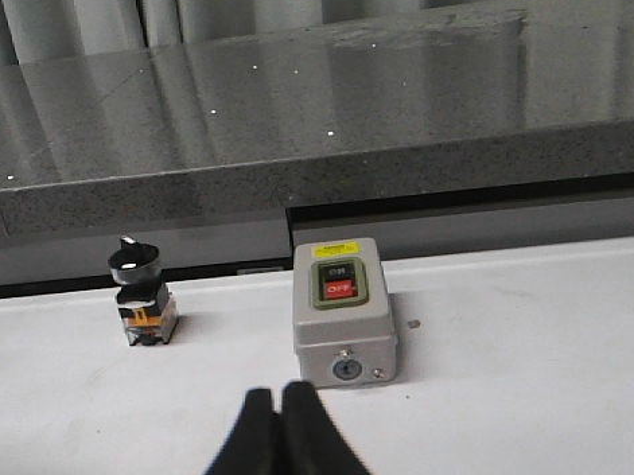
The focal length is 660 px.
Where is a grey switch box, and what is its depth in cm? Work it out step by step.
Pixel: (346, 338)
Edge pixels: (294, 318), (389, 308)
Apparent size = sqrt((389 - 294)^2 + (318 - 308)^2) = 96 px
Physical size: about 5.4 cm
Distance = focal length * physical size / apparent size = 660 * 5.4 / 96 = 37.1 cm
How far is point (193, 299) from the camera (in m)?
0.516
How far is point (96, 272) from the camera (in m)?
0.554
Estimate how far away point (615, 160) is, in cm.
46.4
